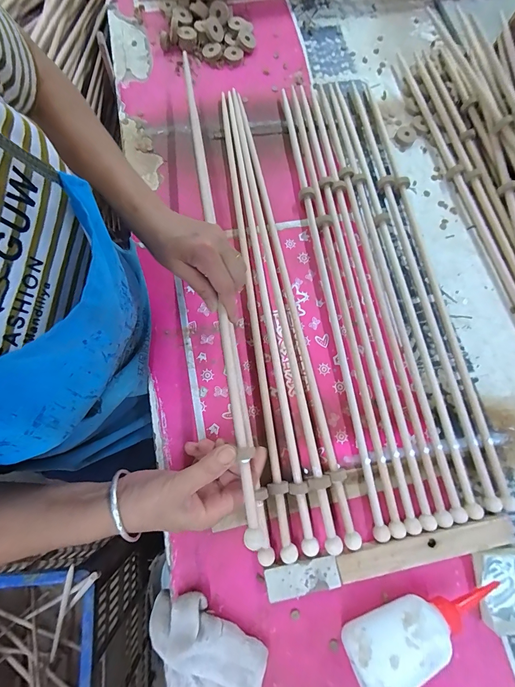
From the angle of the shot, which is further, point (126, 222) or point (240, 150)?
point (240, 150)

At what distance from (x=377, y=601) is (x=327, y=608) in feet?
0.186

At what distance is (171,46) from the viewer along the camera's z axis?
21.27 inches

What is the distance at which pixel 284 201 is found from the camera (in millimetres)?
473

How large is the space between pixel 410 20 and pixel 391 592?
100.5 cm

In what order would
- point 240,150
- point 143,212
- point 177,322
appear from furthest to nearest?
point 240,150
point 177,322
point 143,212

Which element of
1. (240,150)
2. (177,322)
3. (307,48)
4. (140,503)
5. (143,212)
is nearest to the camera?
(140,503)

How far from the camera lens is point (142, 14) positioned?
1.859 feet

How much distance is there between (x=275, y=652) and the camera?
31.6 cm

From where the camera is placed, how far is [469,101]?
492 mm

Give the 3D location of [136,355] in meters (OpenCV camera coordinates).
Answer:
(-0.152, 0.015, 0.367)

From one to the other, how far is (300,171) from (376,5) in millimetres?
457

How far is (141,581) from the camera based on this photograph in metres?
0.765

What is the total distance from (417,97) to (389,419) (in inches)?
22.64

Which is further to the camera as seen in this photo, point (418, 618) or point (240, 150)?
point (240, 150)

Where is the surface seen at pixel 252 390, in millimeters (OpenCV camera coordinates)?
(-6, 63, 393)

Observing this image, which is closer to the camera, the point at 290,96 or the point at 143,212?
the point at 143,212

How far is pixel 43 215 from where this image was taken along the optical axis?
0.217 metres

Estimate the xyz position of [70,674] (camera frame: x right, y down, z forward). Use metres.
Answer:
(-0.472, 0.834, 0.739)

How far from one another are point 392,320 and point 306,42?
584 millimetres

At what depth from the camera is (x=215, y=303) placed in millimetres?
341

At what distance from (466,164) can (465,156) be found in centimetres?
2.4

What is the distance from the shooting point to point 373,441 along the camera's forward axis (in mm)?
375
